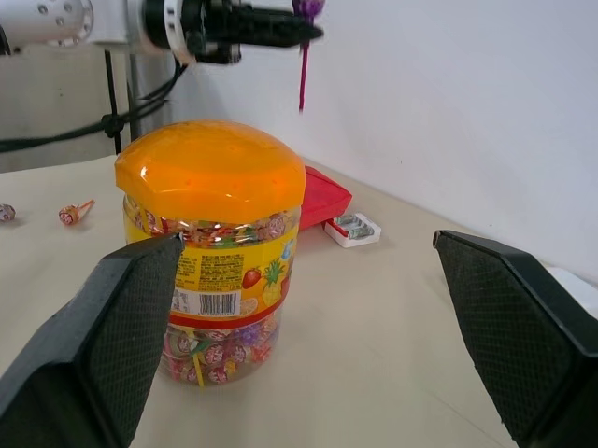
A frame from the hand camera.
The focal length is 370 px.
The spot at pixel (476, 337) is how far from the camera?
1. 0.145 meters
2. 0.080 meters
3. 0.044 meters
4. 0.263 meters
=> 2.
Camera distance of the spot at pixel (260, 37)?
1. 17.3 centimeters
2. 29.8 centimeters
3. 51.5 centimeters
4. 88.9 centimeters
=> 2.
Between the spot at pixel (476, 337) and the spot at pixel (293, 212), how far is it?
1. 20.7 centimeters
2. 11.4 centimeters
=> 1.
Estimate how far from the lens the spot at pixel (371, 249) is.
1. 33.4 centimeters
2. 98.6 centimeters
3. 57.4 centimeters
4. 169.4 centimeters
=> 3.
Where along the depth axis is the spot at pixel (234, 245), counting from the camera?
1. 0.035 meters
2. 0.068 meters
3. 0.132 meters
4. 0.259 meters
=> 4.
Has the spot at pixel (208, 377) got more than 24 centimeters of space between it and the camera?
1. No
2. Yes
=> 2.
